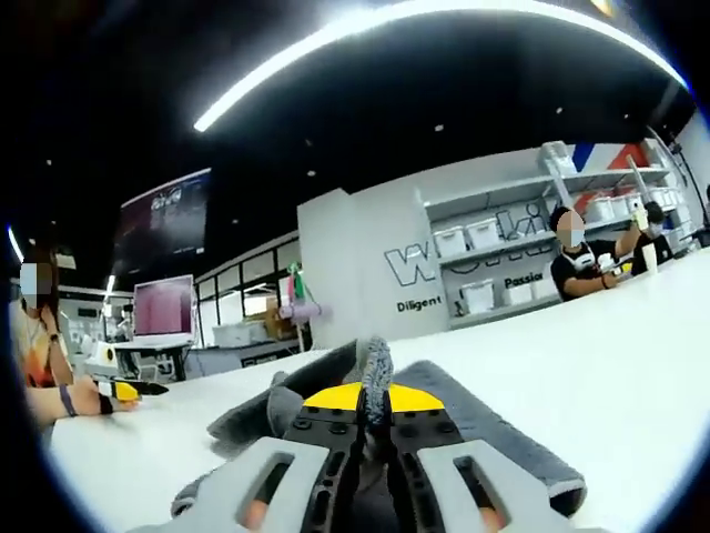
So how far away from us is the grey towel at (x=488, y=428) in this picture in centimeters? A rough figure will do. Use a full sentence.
Looking through the camera, the grey towel at (x=488, y=428) is about 15 centimeters away.
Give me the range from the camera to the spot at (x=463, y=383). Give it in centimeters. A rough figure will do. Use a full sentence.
The camera is separated from the spot at (x=463, y=383) by 32 centimeters.
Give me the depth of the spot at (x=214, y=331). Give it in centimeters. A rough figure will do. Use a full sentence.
The image puts the spot at (x=214, y=331) at a depth of 226 centimeters.
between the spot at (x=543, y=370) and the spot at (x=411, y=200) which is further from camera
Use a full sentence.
Comparing the spot at (x=411, y=200) and the spot at (x=543, y=370), the more distant object is the spot at (x=411, y=200).
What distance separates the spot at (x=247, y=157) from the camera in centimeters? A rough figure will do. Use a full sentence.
Along the camera's viewing axis, the spot at (x=247, y=157) is 210 centimeters out.
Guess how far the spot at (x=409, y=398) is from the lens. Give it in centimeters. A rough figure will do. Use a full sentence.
From the lens, the spot at (x=409, y=398) is about 9 centimeters away.
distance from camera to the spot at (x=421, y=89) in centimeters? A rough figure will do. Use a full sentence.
Relative to the camera, the spot at (x=421, y=89) sits at a depth of 166 centimeters.
